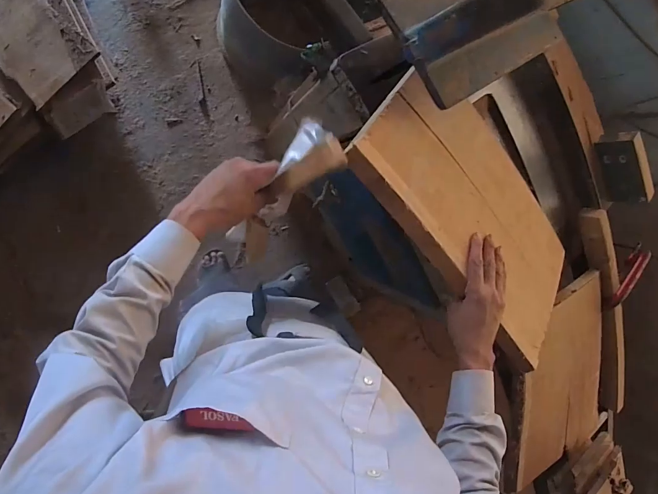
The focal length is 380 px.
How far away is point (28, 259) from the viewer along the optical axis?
38.24 inches

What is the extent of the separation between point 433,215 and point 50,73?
1189mm

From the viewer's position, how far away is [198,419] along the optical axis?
0.257 m

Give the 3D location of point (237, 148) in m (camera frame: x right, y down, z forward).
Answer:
(-0.350, -0.381, 1.406)

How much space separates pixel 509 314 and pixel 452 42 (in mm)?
422

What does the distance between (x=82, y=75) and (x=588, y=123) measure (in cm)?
151.5

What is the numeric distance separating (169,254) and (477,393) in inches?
17.78

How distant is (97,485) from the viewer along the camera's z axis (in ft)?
0.532

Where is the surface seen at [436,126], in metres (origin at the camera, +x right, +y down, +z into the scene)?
(0.171, -0.186, 0.558)

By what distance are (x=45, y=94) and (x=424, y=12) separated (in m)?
1.129

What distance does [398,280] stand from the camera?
103.0 centimetres

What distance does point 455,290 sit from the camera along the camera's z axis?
532 mm

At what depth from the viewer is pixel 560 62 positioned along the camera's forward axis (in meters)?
0.768

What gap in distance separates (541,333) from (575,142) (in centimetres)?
43.0

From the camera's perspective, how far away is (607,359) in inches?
33.71

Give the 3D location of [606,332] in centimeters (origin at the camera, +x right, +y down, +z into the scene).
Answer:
(76.5, 23.1, 81.7)

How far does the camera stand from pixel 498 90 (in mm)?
692

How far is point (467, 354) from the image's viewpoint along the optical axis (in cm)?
50.3
